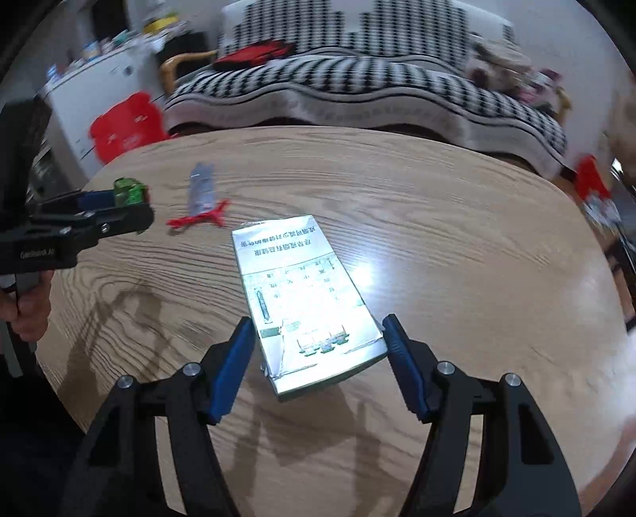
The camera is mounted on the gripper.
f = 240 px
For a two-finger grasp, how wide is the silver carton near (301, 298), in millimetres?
About 58 mm.
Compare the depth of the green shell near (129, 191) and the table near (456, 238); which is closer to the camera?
The green shell is in front.
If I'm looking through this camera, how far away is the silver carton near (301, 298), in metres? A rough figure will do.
0.12 m from the camera.
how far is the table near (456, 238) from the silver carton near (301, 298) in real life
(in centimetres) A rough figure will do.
It comes to 19 cm.
